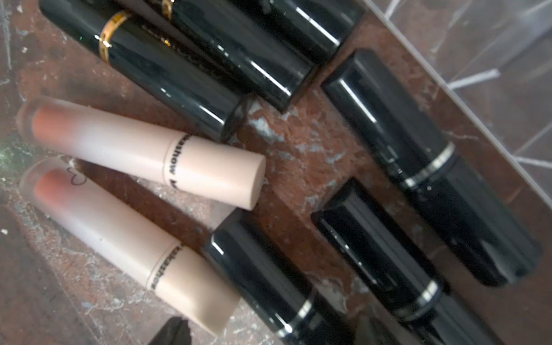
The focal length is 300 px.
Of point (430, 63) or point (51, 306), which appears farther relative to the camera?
point (51, 306)

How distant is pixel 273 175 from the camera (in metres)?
0.11

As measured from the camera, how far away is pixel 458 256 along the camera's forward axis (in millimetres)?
95

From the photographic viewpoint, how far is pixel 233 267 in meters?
0.10

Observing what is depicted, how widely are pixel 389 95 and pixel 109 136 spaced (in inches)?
3.69

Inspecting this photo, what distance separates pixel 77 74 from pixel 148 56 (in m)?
0.05

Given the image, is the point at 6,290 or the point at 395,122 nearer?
the point at 395,122

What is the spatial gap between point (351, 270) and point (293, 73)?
69 millimetres

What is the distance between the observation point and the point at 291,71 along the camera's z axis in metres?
0.09

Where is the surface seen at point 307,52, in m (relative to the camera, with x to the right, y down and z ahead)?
(0.010, -0.035, 0.092)

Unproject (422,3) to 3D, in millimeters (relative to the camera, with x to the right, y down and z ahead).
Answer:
(47, -51, 96)

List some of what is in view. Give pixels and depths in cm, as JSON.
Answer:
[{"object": "loose lipsticks", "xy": [206, 11], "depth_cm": 9.0}]

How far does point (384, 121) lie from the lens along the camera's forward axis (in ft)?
0.29

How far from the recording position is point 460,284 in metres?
0.11

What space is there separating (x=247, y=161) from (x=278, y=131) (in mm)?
20

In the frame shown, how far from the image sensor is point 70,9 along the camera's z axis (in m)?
0.10

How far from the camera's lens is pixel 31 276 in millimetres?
139

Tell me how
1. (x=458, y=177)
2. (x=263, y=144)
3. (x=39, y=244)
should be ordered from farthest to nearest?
(x=39, y=244) > (x=263, y=144) > (x=458, y=177)
